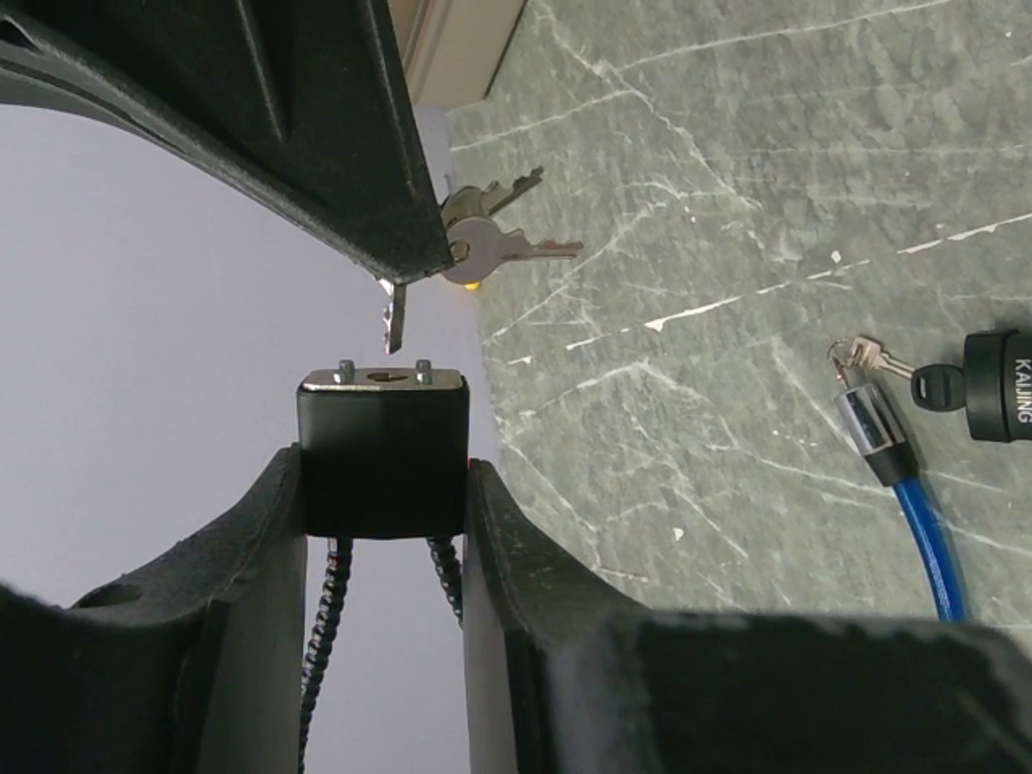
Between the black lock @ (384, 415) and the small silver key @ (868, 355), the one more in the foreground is the black lock.
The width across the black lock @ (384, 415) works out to 0.032 metres.
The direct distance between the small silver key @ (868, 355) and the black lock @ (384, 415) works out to 0.410 metres.
